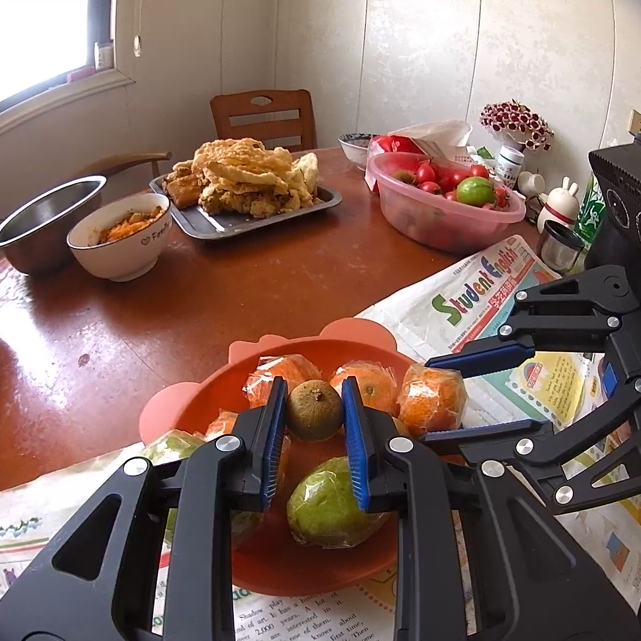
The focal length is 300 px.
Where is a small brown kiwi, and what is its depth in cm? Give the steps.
Pixel: (314, 410)
Edges: (315, 379), (315, 441)
Size in pixels = 441 - 379 = 62 px
Actual size ≈ 2.3 cm
Distance from the camera = focal length · actual size / size in pixels = 300 · 2.3 / 62 = 11.1 cm
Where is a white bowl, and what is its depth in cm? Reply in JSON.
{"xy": [125, 259], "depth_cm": 23.0}
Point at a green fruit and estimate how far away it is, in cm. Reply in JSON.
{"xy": [476, 190], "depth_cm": 28.6}
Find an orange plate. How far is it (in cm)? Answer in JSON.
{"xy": [270, 564], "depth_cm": 10.2}
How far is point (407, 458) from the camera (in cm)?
7.2
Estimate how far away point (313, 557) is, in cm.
10.7
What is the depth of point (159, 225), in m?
0.24
